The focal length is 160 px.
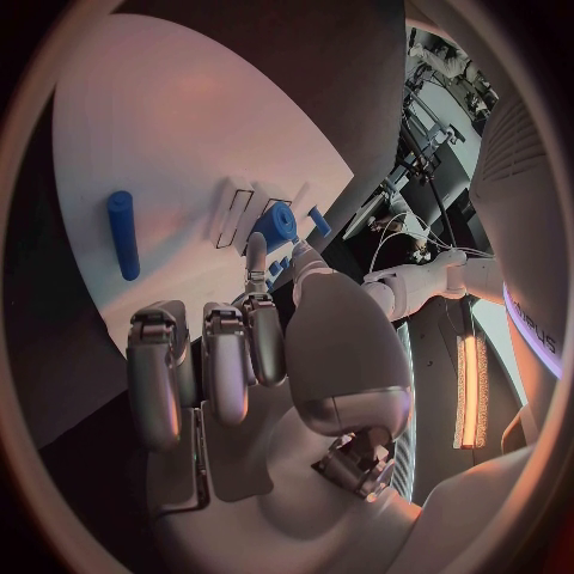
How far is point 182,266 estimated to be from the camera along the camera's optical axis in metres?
0.14

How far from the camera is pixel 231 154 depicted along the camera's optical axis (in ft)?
0.31

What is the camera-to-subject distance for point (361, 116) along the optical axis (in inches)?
5.92

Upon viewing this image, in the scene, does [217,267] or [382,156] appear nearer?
[217,267]

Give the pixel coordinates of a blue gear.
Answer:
(278,220)

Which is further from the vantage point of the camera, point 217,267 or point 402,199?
point 402,199

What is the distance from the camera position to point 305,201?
206 mm

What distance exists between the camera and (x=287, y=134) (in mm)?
111

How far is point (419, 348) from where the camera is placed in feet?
6.26

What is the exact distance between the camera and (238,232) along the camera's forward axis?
0.478ft

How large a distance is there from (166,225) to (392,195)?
1.49 m

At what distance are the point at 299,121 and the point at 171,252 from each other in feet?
0.46

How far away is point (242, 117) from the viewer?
78 millimetres

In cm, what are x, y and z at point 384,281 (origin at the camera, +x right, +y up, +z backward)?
(24.9, 0.9, -34.8)

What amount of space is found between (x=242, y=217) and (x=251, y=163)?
3.8 centimetres

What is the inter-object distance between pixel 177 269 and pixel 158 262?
0.086ft

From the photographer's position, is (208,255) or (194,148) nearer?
(194,148)

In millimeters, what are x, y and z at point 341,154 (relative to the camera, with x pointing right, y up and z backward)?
(85, 154, -196)
